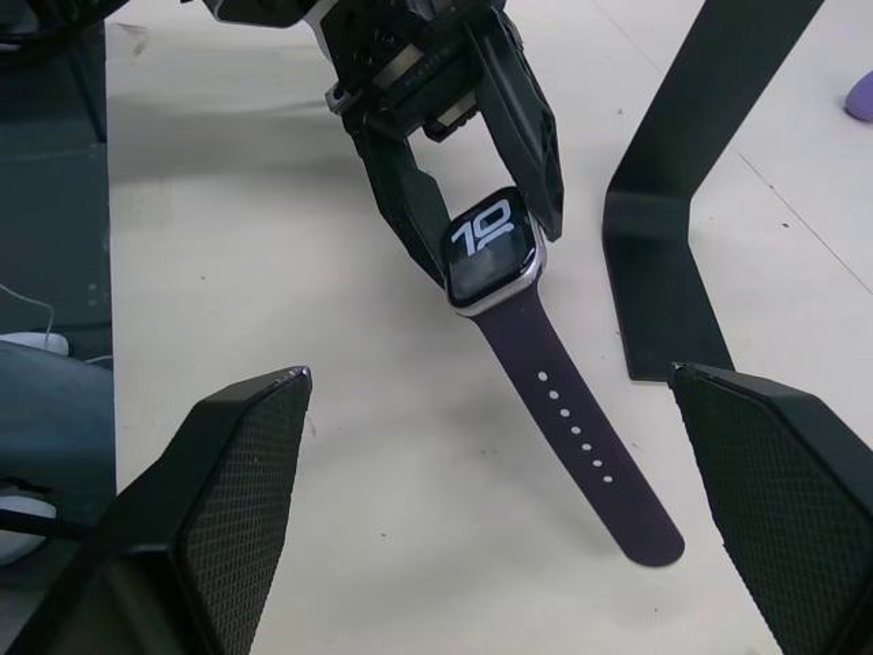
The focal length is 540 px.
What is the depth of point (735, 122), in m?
0.26
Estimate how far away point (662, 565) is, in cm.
16.0
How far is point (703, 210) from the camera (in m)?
0.33
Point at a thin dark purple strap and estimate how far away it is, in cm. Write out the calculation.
Location: (520, 333)
Edges: (504, 303), (657, 565)
Apparent size = √((657 - 504)² + (565 - 303)²) = 303 px
Physical size ≈ 9.2 cm
Depth = focal length × physical size / apparent size = 540 × 9.2 / 303 = 16.4 cm
